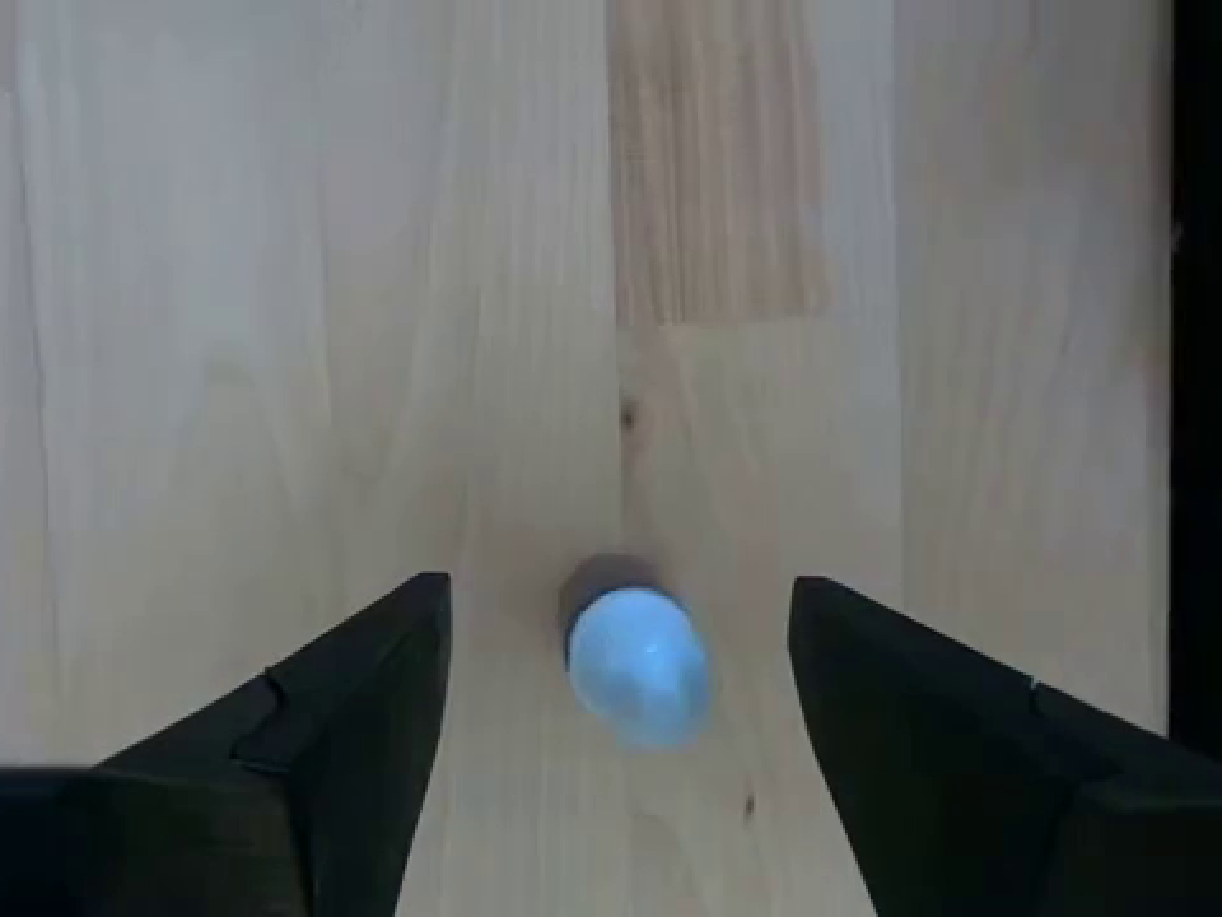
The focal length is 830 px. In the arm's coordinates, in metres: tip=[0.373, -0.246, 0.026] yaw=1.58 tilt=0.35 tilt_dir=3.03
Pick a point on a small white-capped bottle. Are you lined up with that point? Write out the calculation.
Small white-capped bottle: at (635, 655)
Going straight down, the gripper lands at: (618, 610)
Offset right in the picture ≈ 0.001 m
Offset up in the picture ≈ -0.004 m
Picture right, in the arm's axes = (cos(yaw), sin(yaw)) = (cos(1.58), sin(1.58)) = (-0.009, 1.000)
Picture up, in the arm's axes = (-sin(yaw), cos(yaw)) = (-1.000, -0.009)
Move = offset right * picture right + offset up * picture up = 0.001 * (-0.009, 1.000) + (-0.004) * (-1.000, -0.009) = (0.004, 0.001) m
Goal = tip + move = (0.373, -0.246) + (0.004, 0.001) = (0.377, -0.245) m
Length of the move = sqrt(0.004^2 + 0.001^2) = 0.004 m
Lined up (within 0.02 m)? 0.004 < 0.02, so yes
